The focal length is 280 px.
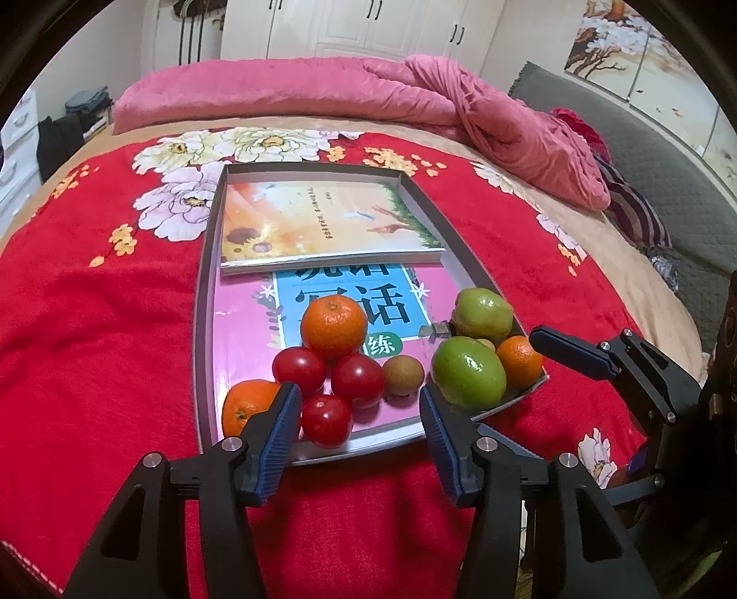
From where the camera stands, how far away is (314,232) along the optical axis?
0.792 ft

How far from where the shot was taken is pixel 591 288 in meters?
0.319

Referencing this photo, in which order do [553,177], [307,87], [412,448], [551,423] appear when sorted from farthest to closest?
1. [553,177]
2. [307,87]
3. [551,423]
4. [412,448]

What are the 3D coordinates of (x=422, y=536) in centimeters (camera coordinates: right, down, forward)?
(3.4, 12.8, 12.6)

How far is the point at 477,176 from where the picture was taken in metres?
0.428

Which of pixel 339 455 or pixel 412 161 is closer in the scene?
pixel 339 455

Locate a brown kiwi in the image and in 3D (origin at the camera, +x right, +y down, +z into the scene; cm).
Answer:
(403, 374), at (2.4, 3.5, 16.4)

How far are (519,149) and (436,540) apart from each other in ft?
2.382

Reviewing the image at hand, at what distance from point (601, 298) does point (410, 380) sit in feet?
1.192

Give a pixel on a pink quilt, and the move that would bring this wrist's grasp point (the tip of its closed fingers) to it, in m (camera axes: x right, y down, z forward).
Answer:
[359, 97], offset (-0.007, -0.551, 0.399)

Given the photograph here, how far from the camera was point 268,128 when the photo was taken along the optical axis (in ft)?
1.256

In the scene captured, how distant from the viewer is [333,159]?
356mm

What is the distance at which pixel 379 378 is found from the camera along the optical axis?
15.5 centimetres

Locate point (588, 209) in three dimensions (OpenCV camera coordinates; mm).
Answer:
(685, -319, 614)

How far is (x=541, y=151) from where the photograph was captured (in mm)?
497

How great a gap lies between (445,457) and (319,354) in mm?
99

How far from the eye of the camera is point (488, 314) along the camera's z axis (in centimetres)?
19.3

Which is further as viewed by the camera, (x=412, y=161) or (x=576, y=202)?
(x=576, y=202)

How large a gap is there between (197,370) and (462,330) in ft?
0.594

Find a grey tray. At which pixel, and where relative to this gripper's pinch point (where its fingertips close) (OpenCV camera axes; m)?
(207, 286), offset (-0.107, -0.055, 0.045)
